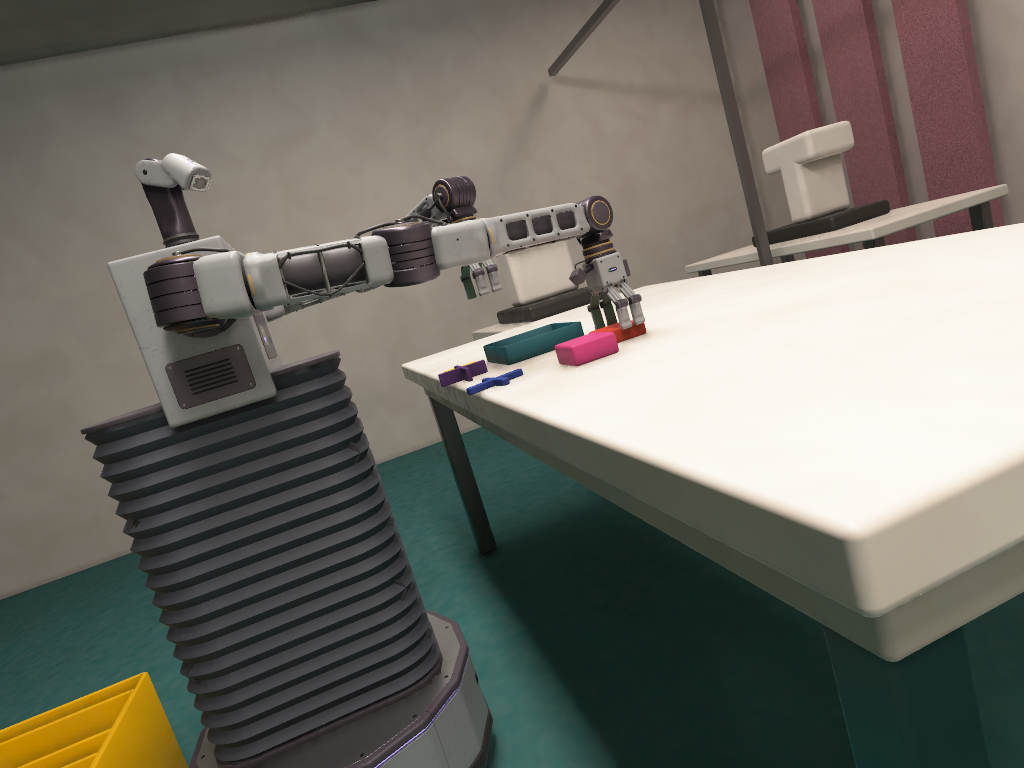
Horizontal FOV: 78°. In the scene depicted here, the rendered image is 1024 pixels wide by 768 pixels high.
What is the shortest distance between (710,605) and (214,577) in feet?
4.046

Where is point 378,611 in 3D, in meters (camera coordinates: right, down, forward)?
(-0.260, 0.444, 1.225)

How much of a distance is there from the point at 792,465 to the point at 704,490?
6.5 cm

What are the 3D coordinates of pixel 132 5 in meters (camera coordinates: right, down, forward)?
(-2.190, -2.184, 3.625)

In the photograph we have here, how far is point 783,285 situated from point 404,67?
13.001ft

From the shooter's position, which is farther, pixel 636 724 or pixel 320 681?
pixel 636 724

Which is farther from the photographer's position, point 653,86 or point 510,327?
point 653,86

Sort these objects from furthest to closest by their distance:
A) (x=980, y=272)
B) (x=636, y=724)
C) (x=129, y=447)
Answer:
(x=636, y=724) → (x=129, y=447) → (x=980, y=272)

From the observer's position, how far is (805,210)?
3.140 metres

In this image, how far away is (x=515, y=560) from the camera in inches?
91.60

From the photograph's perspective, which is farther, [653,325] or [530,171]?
[530,171]

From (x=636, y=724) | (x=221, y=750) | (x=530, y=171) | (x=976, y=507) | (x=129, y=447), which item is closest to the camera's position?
(x=976, y=507)

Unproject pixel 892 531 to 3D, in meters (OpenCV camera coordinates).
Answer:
(0.206, 0.080, 0.340)

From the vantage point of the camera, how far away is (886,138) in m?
3.963

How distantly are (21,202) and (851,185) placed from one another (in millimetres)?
5399

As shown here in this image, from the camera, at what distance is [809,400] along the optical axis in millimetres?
558

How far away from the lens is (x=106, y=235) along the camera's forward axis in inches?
159.09

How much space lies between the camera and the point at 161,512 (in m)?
1.106

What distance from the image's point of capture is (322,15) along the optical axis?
4308 mm

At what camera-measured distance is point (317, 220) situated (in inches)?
172.84

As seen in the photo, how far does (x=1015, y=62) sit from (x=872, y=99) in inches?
30.12

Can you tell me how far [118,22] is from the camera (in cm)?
374.7

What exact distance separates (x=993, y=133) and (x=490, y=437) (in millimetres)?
3465
